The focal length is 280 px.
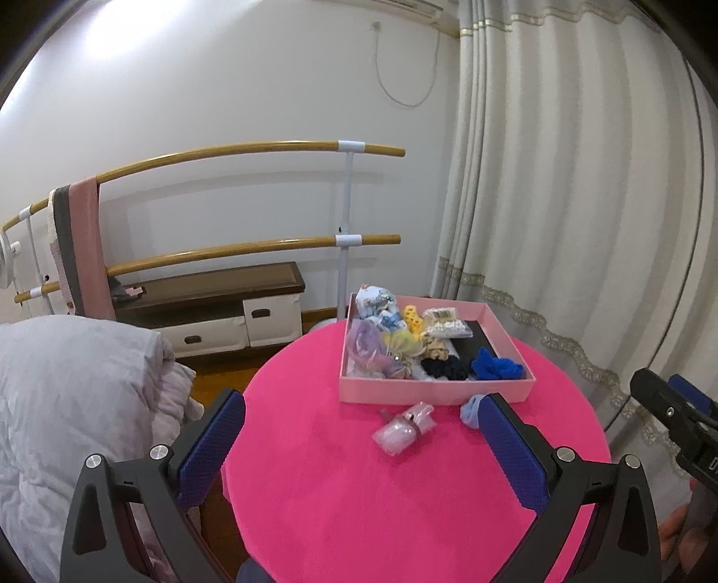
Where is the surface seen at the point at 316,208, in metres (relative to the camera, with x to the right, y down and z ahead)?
(-0.258, -0.568, 1.491)

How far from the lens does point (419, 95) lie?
4.172ft

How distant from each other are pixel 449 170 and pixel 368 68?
32.34 inches

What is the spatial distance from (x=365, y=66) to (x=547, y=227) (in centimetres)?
123.4

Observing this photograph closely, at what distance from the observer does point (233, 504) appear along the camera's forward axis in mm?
229

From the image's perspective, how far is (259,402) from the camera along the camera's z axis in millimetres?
362

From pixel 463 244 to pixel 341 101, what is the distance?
1056 millimetres

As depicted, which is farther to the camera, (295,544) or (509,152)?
(509,152)

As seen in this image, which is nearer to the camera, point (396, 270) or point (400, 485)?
point (400, 485)

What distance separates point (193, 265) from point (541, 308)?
1867 millimetres

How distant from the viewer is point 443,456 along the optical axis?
0.989 feet

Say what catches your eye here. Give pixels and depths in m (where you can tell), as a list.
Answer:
- grey duvet (67, 404)
- light blue scrunchie (470, 408): 0.327 m
- round pink table (359, 493): 0.258 m
- pink box (431, 390): 0.362 m

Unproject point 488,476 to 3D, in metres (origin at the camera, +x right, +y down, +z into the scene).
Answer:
(0.148, 0.196, 0.272)

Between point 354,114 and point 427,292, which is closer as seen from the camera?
point 354,114

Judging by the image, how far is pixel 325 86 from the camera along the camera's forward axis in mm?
1120

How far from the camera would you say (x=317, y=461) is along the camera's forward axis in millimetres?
292

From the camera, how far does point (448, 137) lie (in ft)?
4.809

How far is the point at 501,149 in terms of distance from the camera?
116.0 cm
